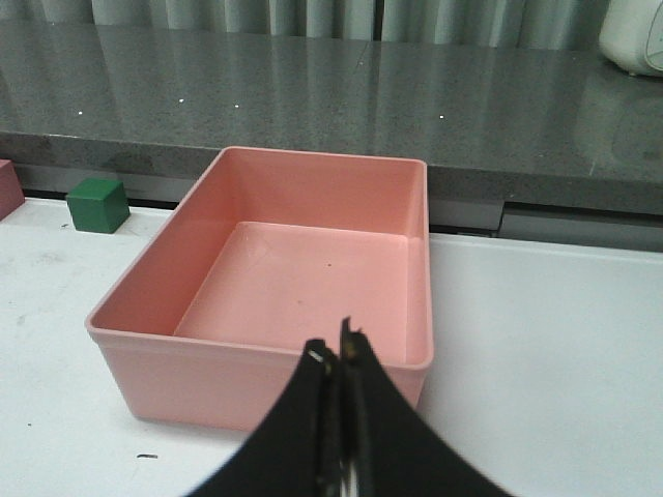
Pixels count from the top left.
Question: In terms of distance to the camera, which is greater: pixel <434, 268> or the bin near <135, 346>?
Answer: Pixel <434, 268>.

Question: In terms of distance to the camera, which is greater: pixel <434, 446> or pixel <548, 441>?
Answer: Pixel <548, 441>.

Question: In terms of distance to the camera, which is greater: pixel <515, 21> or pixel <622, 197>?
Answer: Pixel <515, 21>.

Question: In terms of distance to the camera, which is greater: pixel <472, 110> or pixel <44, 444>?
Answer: Pixel <472, 110>.

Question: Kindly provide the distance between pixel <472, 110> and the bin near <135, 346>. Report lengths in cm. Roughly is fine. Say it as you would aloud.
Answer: Sixty centimetres.

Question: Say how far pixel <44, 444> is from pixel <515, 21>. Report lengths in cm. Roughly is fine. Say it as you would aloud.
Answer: One hundred ten centimetres.

